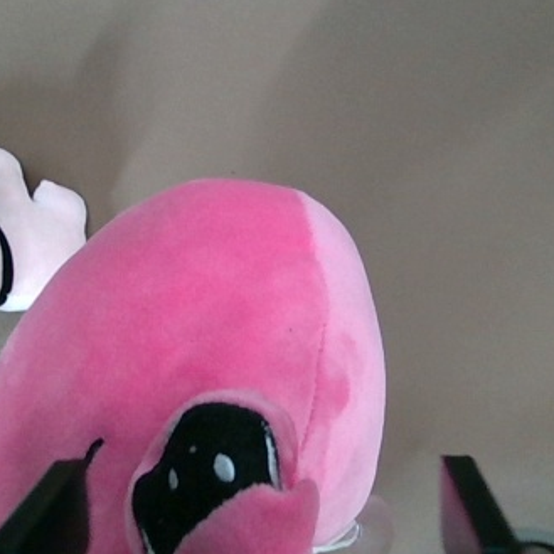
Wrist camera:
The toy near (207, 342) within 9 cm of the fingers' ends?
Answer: yes
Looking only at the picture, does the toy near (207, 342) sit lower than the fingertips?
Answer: no
